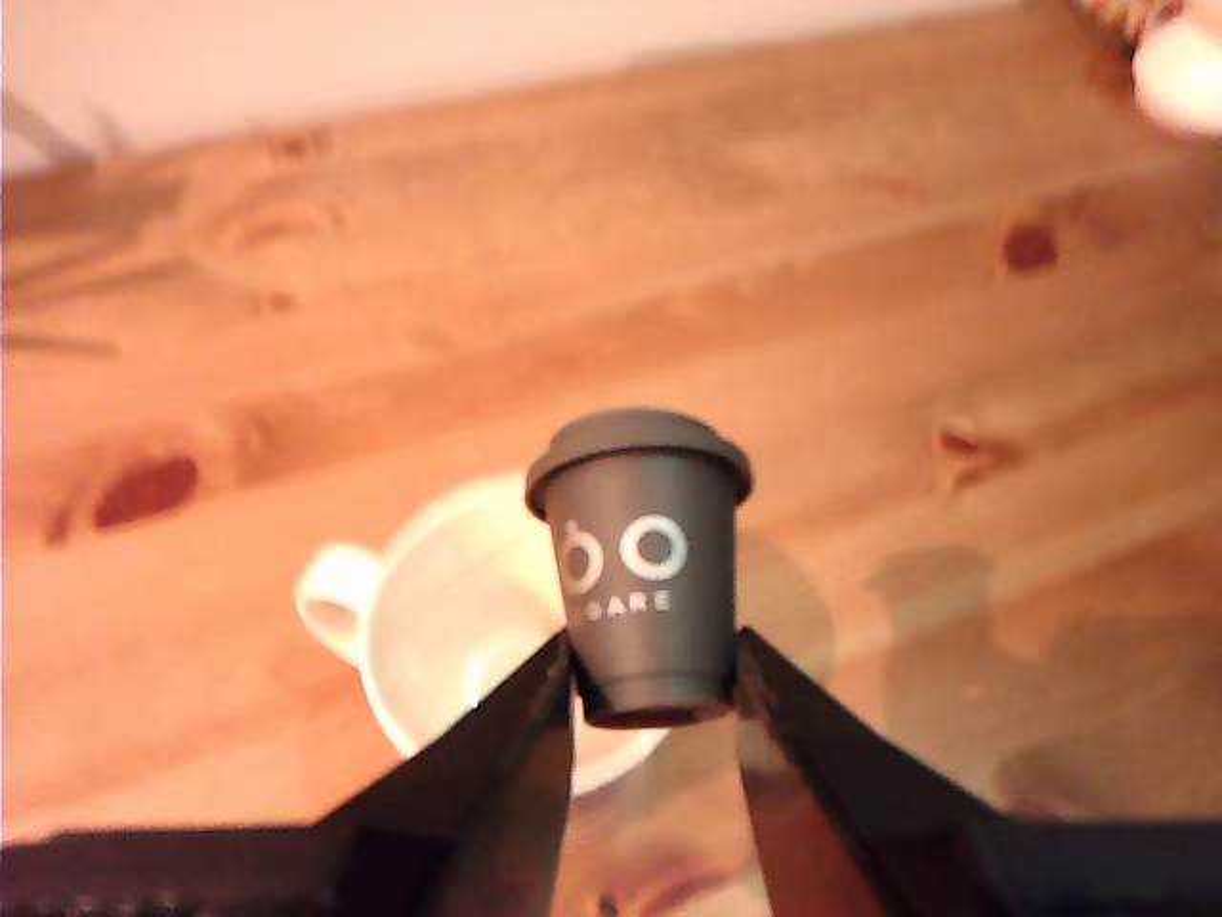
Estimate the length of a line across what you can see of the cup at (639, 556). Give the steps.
Actual size ≈ 4.5 cm
Endpoints: (639, 409), (639, 726)
Size in pixels = 726 - 409 = 317 px
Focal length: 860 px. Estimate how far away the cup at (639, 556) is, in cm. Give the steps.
Distance = focal length × actual size / size in pixels = 860 × 4.5 / 317 = 12.2 cm
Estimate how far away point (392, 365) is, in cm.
36.1
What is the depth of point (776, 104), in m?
0.493
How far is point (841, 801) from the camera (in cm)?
7.9
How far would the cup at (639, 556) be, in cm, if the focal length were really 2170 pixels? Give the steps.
Distance = focal length × actual size / size in pixels = 2170 × 4.5 / 317 = 30.8 cm
